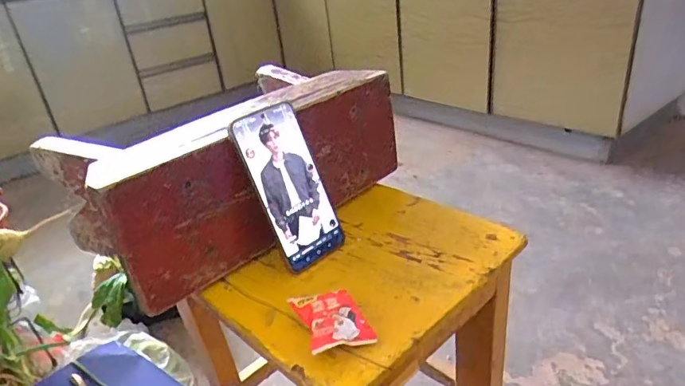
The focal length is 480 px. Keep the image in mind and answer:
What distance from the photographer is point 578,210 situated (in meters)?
1.549

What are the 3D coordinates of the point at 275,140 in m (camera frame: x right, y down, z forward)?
(-0.067, -0.052, 0.474)

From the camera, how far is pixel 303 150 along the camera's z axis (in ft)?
1.621

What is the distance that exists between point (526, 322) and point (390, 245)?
0.715 metres

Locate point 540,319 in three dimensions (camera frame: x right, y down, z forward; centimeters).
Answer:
(45.4, 28.9, 109.7)

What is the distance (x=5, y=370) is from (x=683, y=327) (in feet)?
4.220

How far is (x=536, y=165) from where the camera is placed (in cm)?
210.2

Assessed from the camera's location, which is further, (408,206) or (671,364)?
(671,364)

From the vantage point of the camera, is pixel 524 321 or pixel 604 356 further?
pixel 524 321

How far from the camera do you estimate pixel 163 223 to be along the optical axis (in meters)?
0.433

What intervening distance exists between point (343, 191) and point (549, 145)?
202.3 centimetres

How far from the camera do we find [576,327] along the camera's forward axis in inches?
41.38

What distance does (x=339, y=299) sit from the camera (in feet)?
1.376

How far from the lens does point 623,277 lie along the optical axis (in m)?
1.192

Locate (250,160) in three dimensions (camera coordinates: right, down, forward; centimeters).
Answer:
(-8.8, -3.1, 45.6)

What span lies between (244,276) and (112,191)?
16.0cm

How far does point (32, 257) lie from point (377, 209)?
4.177 ft

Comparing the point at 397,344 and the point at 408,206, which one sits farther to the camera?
the point at 408,206

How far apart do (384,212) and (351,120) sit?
0.121 m

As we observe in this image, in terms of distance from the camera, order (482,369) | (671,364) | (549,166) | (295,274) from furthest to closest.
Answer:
(549,166)
(671,364)
(482,369)
(295,274)

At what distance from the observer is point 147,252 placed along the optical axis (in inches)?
16.80

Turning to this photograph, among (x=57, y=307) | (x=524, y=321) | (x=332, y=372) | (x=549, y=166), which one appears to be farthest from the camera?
(x=549, y=166)

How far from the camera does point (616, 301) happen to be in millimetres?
1096
